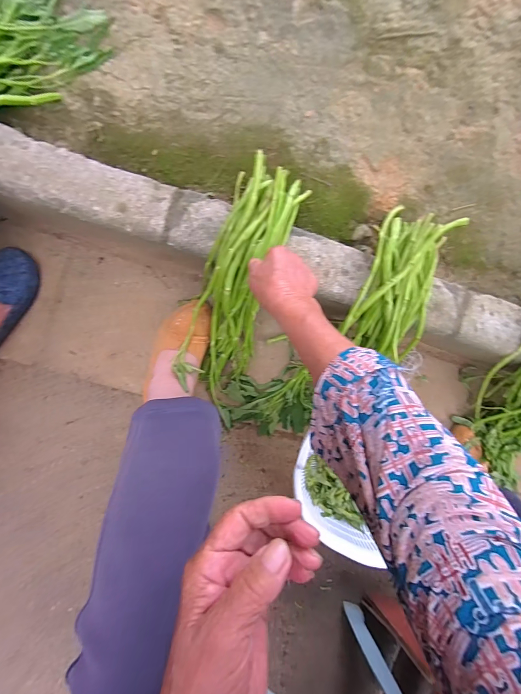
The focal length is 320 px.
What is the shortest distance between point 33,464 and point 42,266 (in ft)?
1.18

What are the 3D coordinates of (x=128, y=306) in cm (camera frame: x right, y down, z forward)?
(-25.1, -7.6, 60.1)

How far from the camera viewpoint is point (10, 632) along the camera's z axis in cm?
56.4

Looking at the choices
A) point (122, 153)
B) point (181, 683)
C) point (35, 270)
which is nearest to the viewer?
point (181, 683)

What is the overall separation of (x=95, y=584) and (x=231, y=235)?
0.43 metres

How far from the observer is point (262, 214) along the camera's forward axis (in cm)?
45.8

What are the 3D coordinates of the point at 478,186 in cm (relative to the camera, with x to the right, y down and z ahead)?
(42.3, -31.1, 61.6)

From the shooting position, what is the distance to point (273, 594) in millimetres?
181

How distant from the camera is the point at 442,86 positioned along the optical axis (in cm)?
60.8

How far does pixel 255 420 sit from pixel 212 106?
1.847 ft

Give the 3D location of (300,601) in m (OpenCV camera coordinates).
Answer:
(0.081, 0.516, 0.643)

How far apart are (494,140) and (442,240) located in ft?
0.98

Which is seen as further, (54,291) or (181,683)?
(54,291)

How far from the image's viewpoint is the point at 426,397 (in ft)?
2.27

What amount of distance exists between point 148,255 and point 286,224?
0.954ft

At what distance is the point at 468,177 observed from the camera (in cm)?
61.3

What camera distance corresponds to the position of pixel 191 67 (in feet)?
1.74

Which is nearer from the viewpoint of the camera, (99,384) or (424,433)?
(424,433)

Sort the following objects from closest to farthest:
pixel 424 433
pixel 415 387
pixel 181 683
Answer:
pixel 181 683, pixel 424 433, pixel 415 387

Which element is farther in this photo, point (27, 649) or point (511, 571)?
point (27, 649)

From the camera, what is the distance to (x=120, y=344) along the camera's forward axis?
0.60m

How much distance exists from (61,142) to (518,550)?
27.81 inches

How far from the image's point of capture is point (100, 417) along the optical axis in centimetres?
59.1
